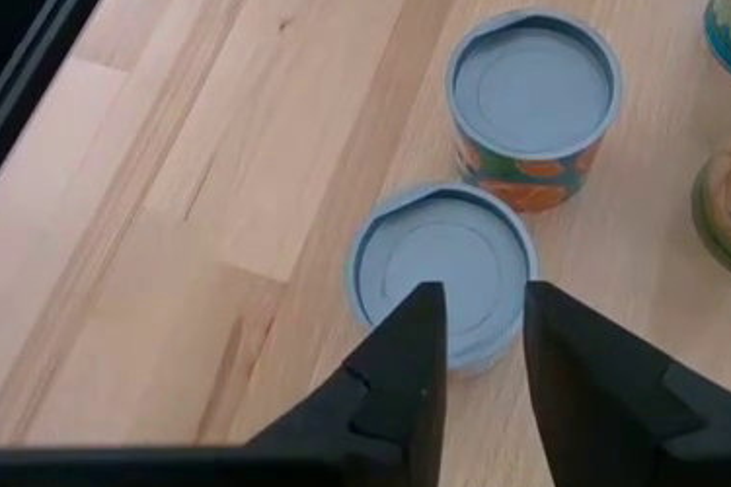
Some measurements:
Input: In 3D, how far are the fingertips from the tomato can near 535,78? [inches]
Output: About 6.1 in.
